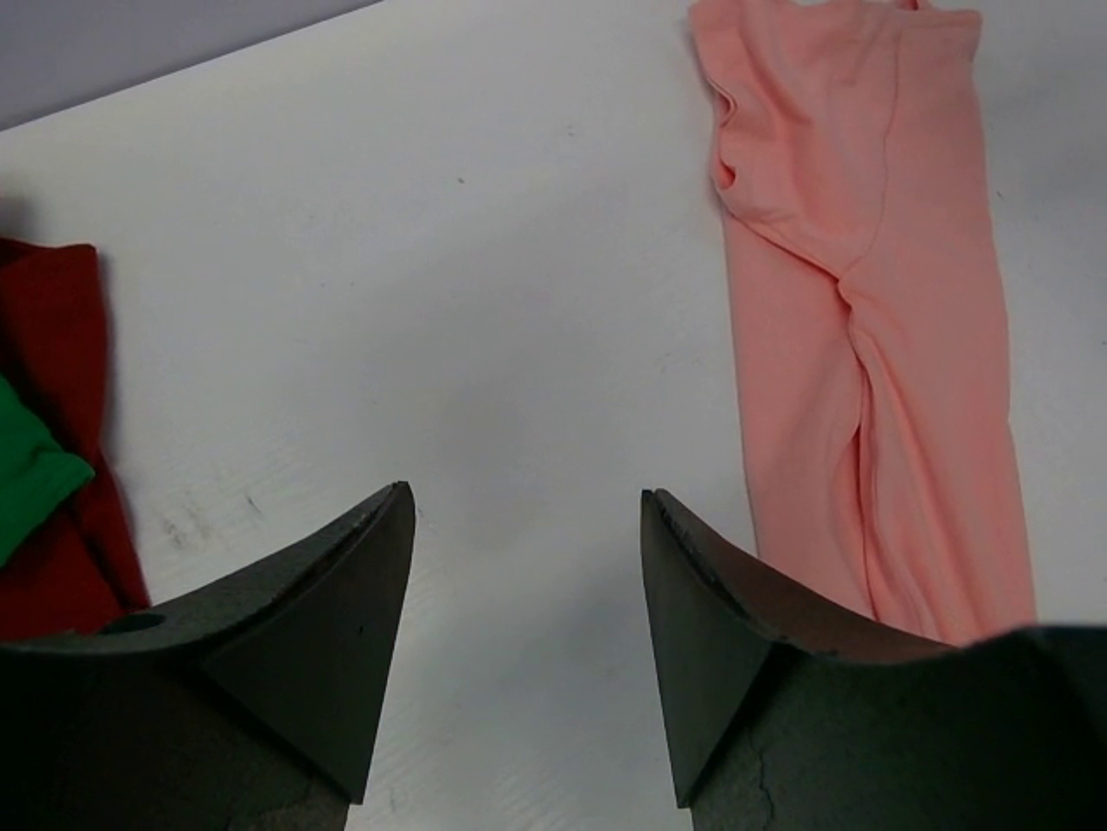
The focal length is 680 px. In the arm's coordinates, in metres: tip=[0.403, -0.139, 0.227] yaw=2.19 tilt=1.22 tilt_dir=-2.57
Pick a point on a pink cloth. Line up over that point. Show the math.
Pink cloth: at (848, 160)
Going straight down, the gripper lands at: (485, 589)
Error right in the image ≈ 0.236 m
Error up in the image ≈ 0.291 m
Image right, in the arm's axes = (cos(yaw), sin(yaw)) = (cos(2.19), sin(2.19)) = (-0.580, 0.814)
Image up, in the arm's axes = (-sin(yaw), cos(yaw)) = (-0.814, -0.580)
Move = error right × image right + error up × image up = 0.236 × (-0.580, 0.814) + 0.291 × (-0.814, -0.580) = (-0.374, 0.023) m
New position = tip + move = (0.403, -0.139) + (-0.374, 0.023) = (0.029, -0.116) m
Length of the move = √((-0.374)² + 0.023²) = 0.375 m
Lined up before moving (within 0.02 m)? 0.375 ≥ 0.02, so no
